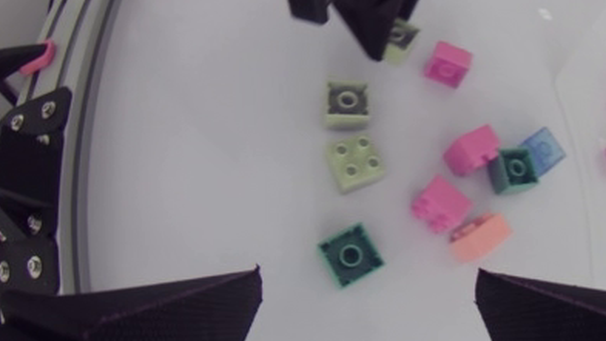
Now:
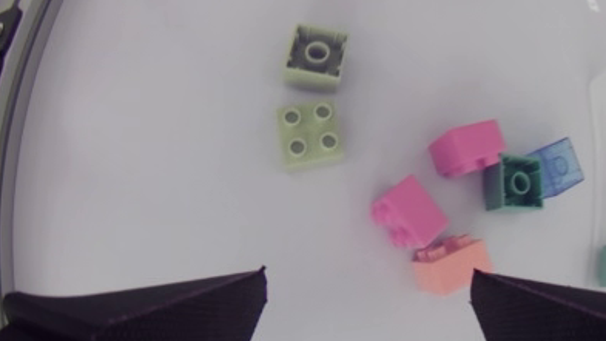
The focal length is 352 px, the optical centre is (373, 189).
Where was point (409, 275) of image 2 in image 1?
[449, 252]
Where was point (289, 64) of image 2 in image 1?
[329, 111]
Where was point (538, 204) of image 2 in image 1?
[535, 180]
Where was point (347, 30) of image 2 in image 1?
[365, 79]
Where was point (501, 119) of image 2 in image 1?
[493, 122]
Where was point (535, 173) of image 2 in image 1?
[527, 158]
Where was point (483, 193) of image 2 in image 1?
[491, 180]
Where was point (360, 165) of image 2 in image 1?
[396, 178]
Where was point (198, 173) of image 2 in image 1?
[272, 205]
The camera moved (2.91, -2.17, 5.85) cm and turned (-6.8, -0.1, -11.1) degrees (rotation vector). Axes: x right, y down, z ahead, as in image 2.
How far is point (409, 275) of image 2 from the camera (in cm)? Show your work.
In image 1: (449, 252)
Lens distortion: small
Corrected for the turn = (449, 252) rotated by (6.8, 0.1, 11.1) degrees = (439, 223)
Shift in y = 223 - 275 = -52 px
Pixels from centre = 223 - 189 = 34 px
Depth = (focal length × move down - pixels from centre × move ahead) / shift = (352 × (-2.17) - 34 × 5.85) / (-52) = (-763.84 - 198.9) / (-52) = -962.74 / (-52) = 18.5 cm
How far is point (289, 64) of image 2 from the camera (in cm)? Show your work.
In image 1: (329, 111)
Lens distortion: too large to triangulate
Estimated depth ≈ 18.0 cm
